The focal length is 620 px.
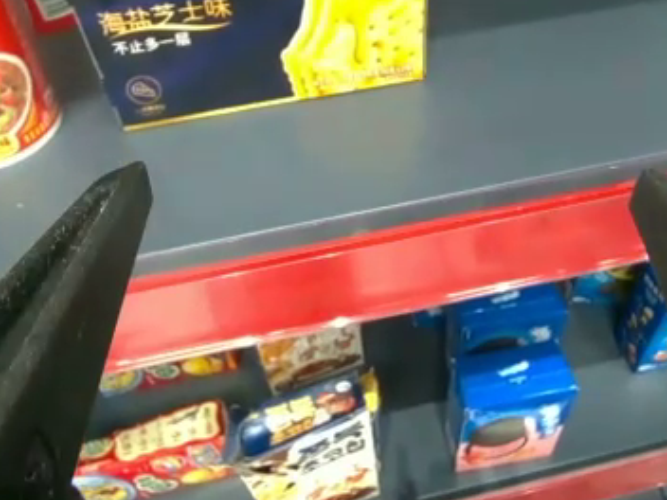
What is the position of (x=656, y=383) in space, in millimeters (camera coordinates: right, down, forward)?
(359, 148, 691)

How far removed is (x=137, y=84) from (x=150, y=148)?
0.03 metres

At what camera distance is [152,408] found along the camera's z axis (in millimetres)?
603

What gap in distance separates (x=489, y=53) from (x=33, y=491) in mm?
320

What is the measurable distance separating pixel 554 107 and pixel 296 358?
0.37m

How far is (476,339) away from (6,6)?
0.45 meters

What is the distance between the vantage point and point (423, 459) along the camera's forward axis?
2.073 ft

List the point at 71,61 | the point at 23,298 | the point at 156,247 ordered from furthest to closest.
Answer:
the point at 71,61 > the point at 156,247 > the point at 23,298

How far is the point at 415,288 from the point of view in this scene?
273 mm

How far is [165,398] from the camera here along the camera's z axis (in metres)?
0.60

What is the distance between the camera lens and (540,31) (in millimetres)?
351

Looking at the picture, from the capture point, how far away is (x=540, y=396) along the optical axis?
554mm

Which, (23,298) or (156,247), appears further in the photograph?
(156,247)

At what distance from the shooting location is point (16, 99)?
0.29 m

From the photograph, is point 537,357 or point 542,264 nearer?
point 542,264

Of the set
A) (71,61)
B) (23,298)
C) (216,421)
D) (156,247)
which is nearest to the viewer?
(23,298)

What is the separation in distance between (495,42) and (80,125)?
0.23m

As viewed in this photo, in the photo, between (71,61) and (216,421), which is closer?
(71,61)

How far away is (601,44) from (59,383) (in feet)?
1.12

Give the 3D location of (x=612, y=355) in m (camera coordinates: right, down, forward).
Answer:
(0.318, 0.120, 0.710)

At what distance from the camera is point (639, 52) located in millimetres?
333

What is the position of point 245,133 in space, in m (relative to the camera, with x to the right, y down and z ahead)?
(-0.043, -0.057, 0.306)

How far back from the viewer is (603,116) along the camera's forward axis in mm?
302
